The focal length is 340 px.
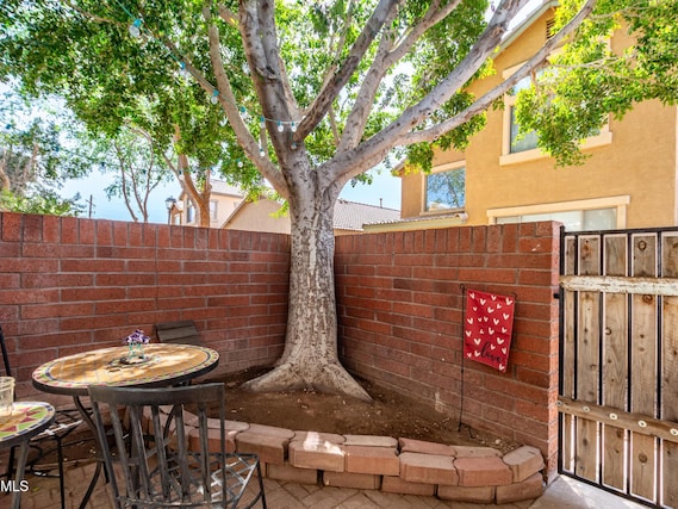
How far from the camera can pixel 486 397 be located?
8.87 ft

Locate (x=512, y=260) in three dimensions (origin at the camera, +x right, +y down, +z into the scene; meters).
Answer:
(1.27, 0.04, 2.59)

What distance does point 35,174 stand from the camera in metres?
13.2

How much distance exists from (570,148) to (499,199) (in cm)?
270

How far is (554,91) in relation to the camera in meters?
5.48

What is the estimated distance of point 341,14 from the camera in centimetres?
374

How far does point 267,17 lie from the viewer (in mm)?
3367

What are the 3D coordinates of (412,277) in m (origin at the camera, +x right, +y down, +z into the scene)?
(0.69, 0.21, 3.28)

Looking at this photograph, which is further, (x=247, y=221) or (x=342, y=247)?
(x=247, y=221)

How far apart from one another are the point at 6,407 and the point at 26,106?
11.5 m

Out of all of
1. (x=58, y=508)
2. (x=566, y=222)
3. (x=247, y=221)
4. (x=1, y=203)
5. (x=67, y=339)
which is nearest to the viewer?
(x=58, y=508)

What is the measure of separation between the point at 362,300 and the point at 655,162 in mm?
6158

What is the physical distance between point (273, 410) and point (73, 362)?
1.52m

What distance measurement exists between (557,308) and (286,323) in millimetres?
2806

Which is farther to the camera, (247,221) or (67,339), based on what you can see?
(247,221)

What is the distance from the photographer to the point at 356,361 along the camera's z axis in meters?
3.83

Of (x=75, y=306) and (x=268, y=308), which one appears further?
(x=268, y=308)

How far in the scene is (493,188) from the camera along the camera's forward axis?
839 centimetres

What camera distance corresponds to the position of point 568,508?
7.04 ft

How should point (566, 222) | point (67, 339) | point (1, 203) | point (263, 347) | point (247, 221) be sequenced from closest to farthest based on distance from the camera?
point (67, 339) → point (263, 347) → point (566, 222) → point (1, 203) → point (247, 221)

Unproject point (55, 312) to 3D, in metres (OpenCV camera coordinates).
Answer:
(-2.35, 0.49, 2.76)

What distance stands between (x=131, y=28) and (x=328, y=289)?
3.08 metres

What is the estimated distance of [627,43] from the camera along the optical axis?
6.72 meters
